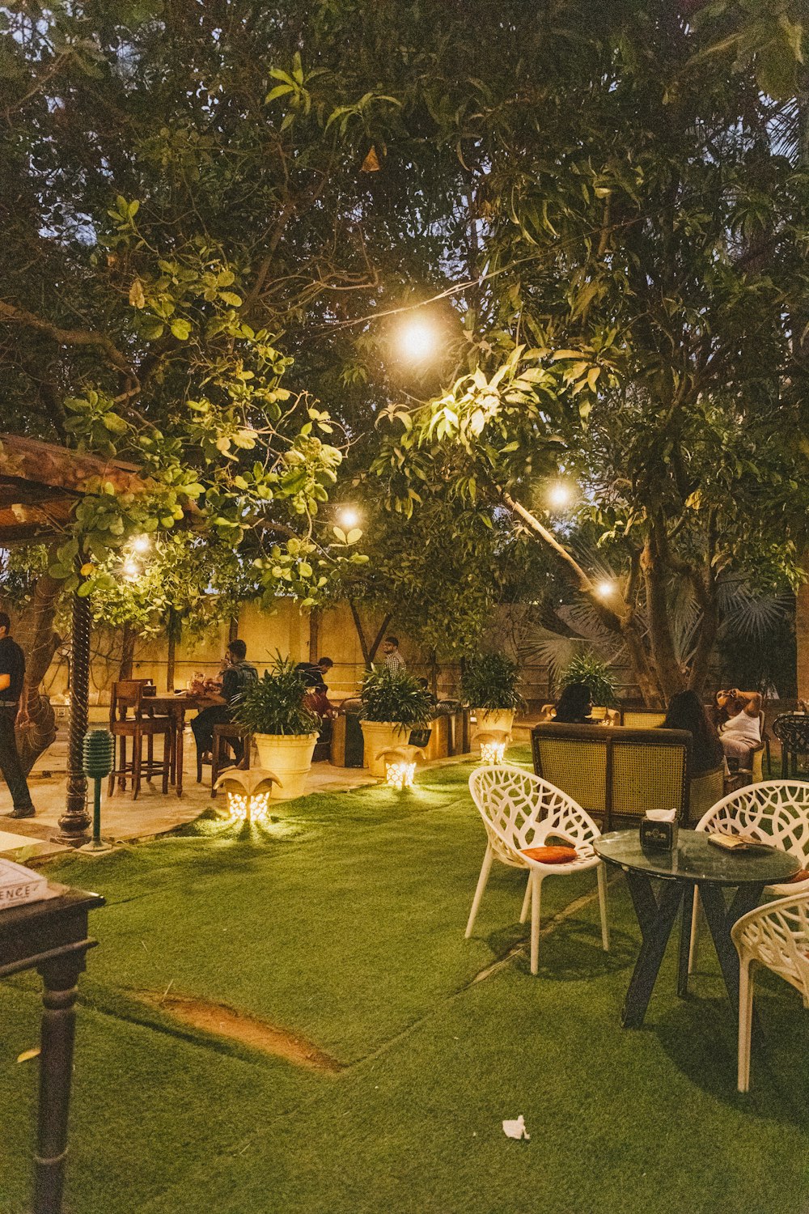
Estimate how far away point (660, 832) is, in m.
3.31
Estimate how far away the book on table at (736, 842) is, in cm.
336.5
